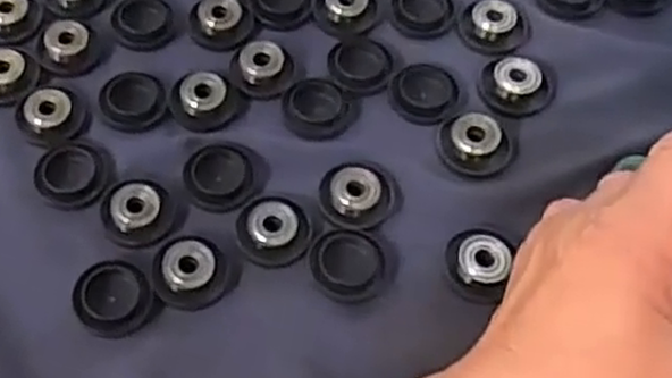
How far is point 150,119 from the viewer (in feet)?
1.323

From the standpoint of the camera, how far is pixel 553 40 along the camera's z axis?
0.446 meters

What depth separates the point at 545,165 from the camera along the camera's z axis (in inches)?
16.11

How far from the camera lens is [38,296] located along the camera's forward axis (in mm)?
349

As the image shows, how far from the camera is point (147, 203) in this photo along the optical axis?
1.225 feet

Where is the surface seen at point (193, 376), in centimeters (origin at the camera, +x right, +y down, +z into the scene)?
(-5.7, 7.5, 34.5)

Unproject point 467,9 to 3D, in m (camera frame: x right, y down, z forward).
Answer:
(0.065, -0.091, 0.444)

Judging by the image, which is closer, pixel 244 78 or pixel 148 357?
pixel 148 357

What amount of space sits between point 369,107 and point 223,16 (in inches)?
3.44

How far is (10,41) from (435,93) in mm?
212

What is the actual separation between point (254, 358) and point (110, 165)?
0.111 meters

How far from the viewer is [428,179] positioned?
1.312 feet

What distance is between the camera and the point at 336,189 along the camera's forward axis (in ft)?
1.263

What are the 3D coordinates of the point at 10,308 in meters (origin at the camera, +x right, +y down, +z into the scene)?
(-0.135, 0.050, 0.346)

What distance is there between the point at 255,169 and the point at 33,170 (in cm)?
10.2

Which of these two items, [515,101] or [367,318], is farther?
[515,101]

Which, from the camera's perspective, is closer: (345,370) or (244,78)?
(345,370)

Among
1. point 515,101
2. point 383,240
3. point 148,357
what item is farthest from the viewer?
point 515,101

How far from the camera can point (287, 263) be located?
1.221 ft

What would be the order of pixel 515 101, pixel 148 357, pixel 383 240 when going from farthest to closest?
pixel 515 101 > pixel 383 240 > pixel 148 357

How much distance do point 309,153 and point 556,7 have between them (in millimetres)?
159

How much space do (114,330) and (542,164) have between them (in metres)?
0.206

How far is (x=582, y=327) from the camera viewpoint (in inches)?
10.80
